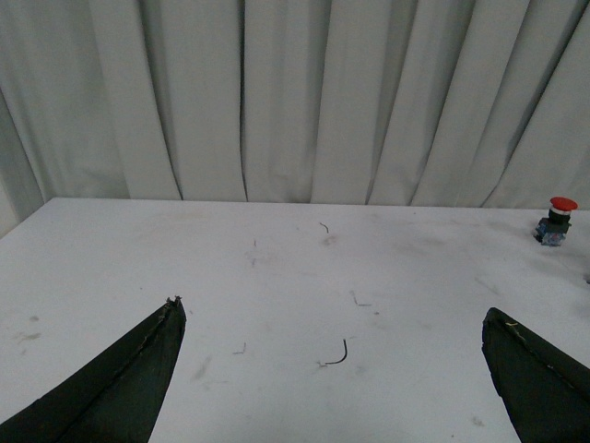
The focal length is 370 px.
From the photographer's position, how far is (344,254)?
1.868ft

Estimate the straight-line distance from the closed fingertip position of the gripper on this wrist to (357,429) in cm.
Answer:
28.5

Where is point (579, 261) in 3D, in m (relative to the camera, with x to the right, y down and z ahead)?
(0.447, 0.055, 0.573)

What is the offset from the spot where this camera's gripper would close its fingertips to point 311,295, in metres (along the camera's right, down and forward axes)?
(0.012, 0.070, 0.384)

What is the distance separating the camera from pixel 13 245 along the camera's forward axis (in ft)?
1.824

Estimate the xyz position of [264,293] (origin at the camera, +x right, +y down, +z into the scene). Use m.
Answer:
(-0.041, 0.087, 0.486)

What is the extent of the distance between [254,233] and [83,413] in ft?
1.797

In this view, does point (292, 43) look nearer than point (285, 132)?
Yes

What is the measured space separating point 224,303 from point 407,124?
0.404 metres

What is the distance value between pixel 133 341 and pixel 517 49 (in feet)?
2.115

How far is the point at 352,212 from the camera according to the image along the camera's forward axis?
683 mm

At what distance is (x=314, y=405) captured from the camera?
0.350m

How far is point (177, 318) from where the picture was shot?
0.096m

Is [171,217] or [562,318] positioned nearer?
[562,318]

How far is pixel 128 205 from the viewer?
675 millimetres

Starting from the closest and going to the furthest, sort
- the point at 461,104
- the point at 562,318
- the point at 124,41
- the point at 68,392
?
1. the point at 68,392
2. the point at 562,318
3. the point at 124,41
4. the point at 461,104

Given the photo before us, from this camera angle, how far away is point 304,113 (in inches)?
23.38

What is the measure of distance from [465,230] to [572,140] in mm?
233

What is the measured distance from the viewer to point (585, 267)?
22.13 inches

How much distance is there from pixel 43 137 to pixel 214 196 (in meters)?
0.300

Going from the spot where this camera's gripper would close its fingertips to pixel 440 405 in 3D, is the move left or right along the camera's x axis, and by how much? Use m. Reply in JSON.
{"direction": "right", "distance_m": 0.132}

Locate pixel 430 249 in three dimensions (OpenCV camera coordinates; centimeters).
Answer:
(21.7, 3.7, 58.9)

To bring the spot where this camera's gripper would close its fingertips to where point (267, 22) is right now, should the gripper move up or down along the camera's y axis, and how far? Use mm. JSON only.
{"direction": "up", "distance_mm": 307}

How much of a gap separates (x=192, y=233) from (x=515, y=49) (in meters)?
0.566

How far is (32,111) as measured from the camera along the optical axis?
0.591 m

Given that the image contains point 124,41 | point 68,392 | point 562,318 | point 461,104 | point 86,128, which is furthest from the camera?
point 86,128
